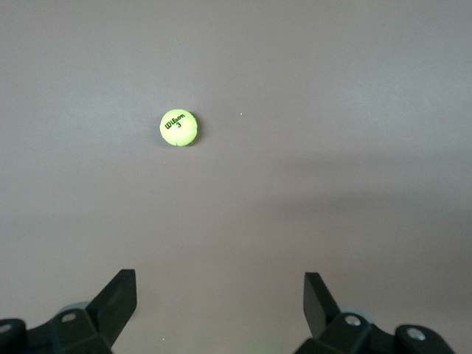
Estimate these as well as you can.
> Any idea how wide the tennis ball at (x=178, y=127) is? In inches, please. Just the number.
2.8
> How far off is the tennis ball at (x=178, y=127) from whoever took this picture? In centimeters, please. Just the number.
51.7
